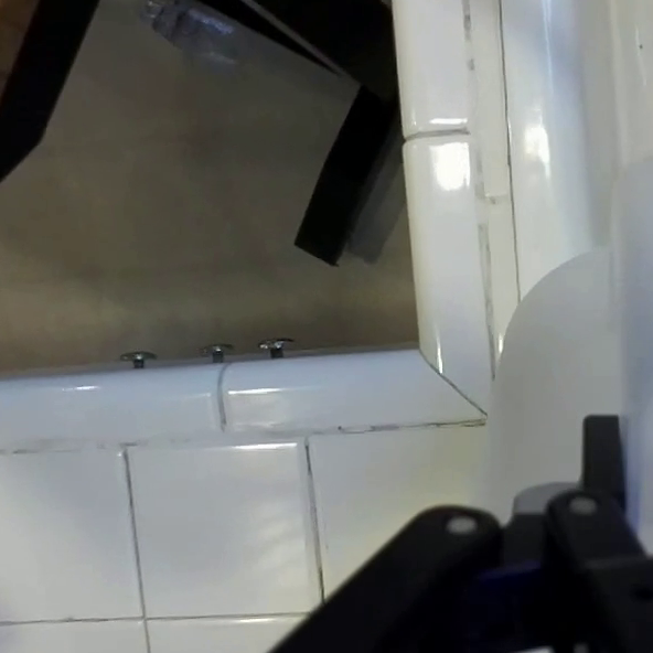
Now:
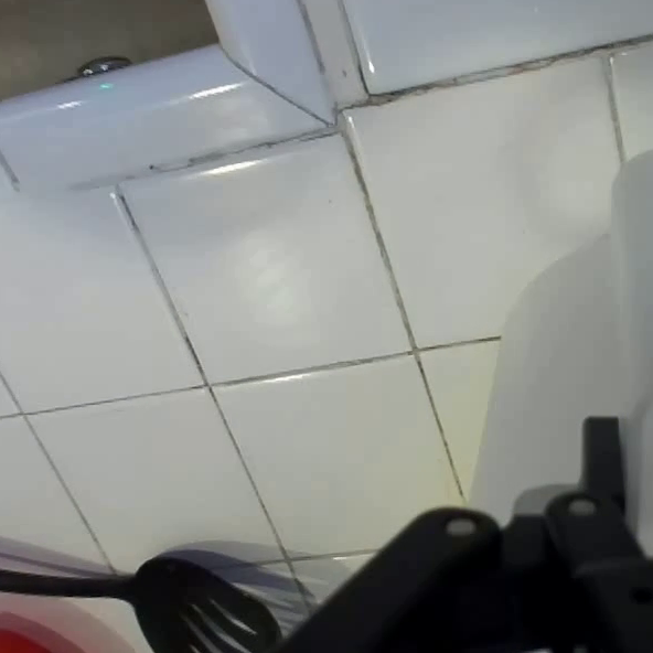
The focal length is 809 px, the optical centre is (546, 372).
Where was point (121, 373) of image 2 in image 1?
[249, 592]
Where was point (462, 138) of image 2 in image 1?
hidden
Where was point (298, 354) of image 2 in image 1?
hidden
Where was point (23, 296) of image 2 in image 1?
[191, 514]
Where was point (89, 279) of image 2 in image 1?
[253, 508]
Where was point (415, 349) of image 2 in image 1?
hidden
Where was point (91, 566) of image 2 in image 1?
out of view
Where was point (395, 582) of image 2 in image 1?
on the gripper
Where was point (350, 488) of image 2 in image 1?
out of view
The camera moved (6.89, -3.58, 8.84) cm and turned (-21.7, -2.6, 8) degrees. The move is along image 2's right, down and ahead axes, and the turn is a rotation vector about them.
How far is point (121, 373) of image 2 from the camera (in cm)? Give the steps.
In image 1: (249, 592)
Lens distortion: small
Without the rotation = (249, 592) rotated by (21.7, 2.6, -8) degrees = (311, 315)
Shift in x = 311 - 121 = 190 px
Pixels from centre = 311 - 546 = -235 px
Depth = (focal length * move right - pixels from centre * move ahead) / shift = (809 * 6.89 - (-235) * 8.84) / 190 = (5574.01 - (-2077.4)) / 190 = 7651.41 / 190 = 40.3 cm
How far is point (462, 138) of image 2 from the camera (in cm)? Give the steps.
In image 1: hidden, so can't triangulate
Depth by eye ≈ 32.8 cm
